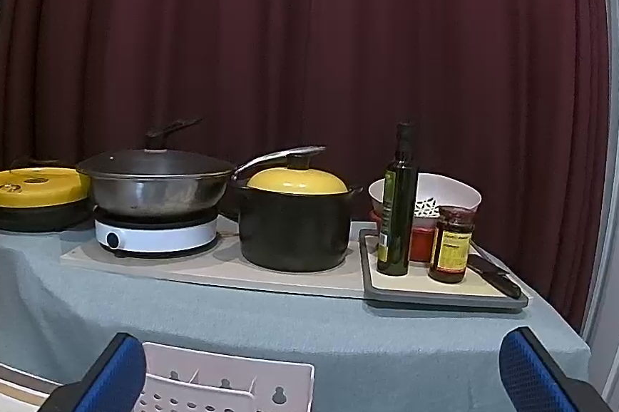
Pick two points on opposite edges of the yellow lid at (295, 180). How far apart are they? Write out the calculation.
True size ≈ 17.3 cm
Edges: (252, 176), (345, 185)
Size in pixels = √((345 - 252)² + (185 - 176)²) = 93 px
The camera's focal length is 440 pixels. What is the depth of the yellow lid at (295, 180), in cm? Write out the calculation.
Depth = focal length · true size / size in pixels = 440 · 17.3 / 93 = 81.8 cm
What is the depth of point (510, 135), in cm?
105.1
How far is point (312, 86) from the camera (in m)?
1.076
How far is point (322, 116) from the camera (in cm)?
109.4
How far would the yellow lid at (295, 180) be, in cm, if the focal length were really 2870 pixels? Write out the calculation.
Depth = focal length · true size / size in pixels = 2870 · 17.3 / 93 = 533.9 cm
